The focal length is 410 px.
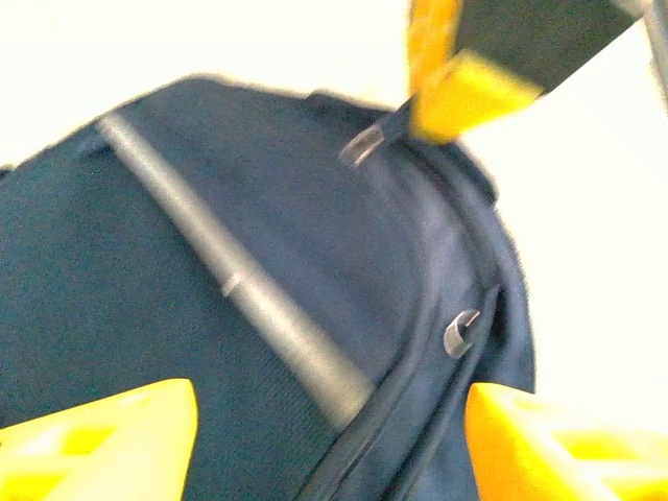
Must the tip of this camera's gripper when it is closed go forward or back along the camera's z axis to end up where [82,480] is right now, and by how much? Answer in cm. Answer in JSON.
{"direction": "back", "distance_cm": 3.8}

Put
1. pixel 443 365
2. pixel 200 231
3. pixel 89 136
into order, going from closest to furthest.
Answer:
pixel 443 365 < pixel 200 231 < pixel 89 136

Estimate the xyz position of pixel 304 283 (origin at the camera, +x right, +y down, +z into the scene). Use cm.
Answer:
(-0.8, 1.1, 15.2)

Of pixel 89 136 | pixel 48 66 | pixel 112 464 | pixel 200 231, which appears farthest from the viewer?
pixel 48 66

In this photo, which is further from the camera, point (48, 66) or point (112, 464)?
point (48, 66)

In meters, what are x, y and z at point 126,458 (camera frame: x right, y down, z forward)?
(-0.032, 0.033, 0.065)

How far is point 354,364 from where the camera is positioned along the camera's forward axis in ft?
0.447

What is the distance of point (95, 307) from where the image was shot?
0.172 meters

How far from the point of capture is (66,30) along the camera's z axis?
0.439 m

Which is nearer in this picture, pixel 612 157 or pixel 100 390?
pixel 100 390

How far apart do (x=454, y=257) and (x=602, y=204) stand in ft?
0.562

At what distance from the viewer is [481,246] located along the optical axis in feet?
0.546

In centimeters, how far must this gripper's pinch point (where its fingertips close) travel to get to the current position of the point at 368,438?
4.2

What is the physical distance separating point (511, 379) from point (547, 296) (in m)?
0.110

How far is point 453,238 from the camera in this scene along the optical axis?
165 mm

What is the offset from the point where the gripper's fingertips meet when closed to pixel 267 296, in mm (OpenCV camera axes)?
(-23, -18, 59)

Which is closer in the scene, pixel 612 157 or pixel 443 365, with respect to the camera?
pixel 443 365

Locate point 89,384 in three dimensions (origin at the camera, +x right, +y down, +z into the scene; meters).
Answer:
(-0.091, 0.050, 0.156)

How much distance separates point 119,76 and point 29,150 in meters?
0.107

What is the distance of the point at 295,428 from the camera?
13.2 cm

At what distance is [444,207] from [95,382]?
0.510 ft

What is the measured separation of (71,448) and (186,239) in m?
0.113

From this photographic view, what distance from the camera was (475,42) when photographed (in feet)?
0.385

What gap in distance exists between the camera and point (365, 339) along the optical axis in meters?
0.139

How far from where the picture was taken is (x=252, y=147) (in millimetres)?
189

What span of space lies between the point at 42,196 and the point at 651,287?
33.9 cm

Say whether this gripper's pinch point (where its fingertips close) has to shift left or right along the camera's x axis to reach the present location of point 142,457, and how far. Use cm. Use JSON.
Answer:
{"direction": "left", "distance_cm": 3.3}
